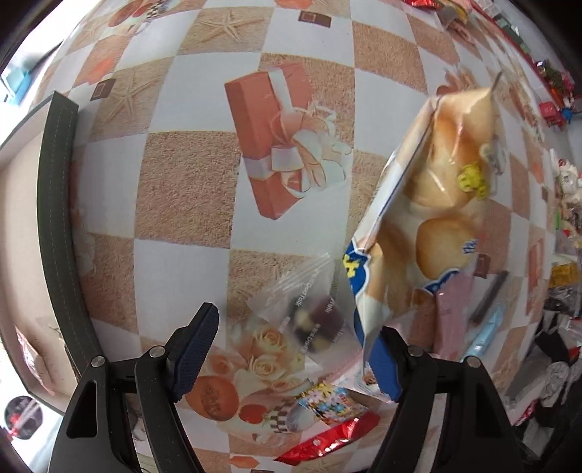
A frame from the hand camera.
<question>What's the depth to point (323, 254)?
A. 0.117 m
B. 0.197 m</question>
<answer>A</answer>
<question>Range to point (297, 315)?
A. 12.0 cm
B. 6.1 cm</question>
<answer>A</answer>
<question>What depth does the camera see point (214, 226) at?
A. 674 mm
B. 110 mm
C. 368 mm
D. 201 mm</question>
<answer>B</answer>
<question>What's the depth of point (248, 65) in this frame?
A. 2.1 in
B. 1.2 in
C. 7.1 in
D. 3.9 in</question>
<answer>D</answer>
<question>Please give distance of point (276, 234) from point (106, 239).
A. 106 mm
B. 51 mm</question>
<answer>A</answer>
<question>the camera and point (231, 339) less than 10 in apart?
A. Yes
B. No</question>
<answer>A</answer>
